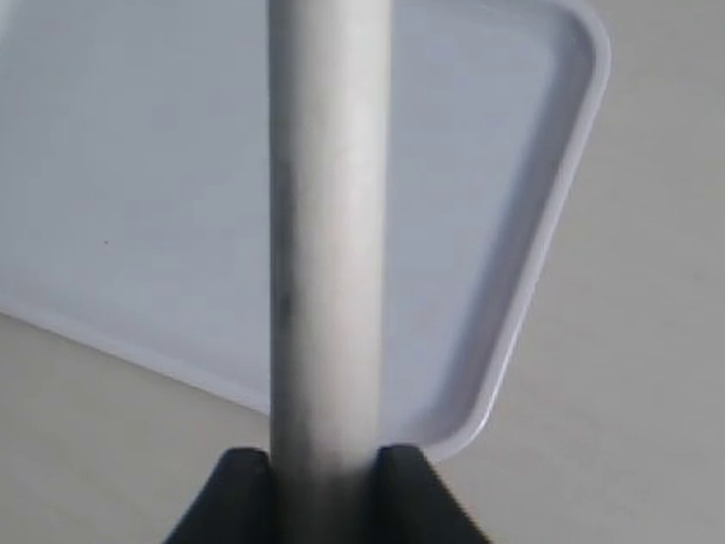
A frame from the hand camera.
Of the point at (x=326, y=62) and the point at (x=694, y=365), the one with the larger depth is the point at (x=694, y=365).
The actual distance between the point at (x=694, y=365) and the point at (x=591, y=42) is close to 12.9 cm.
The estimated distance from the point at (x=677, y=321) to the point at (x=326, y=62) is 26.8 cm.
